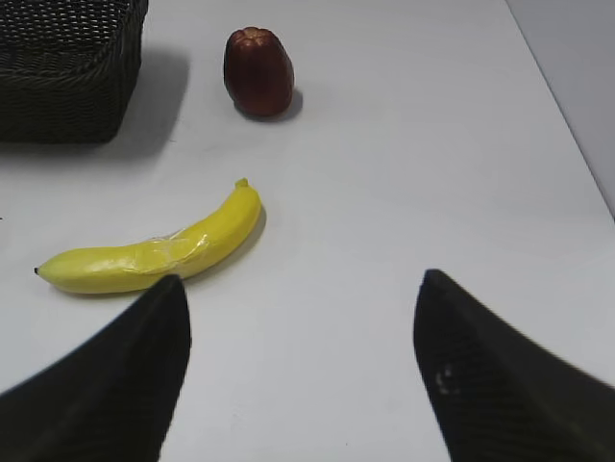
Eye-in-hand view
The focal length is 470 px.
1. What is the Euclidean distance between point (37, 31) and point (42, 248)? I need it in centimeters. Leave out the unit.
28.7
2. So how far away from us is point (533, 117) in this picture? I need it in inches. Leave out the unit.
18.8
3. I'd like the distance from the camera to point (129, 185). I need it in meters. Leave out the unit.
0.431
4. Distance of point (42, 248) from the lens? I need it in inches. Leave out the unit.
15.4
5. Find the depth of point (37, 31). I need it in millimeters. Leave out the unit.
534
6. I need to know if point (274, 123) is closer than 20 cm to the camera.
No.
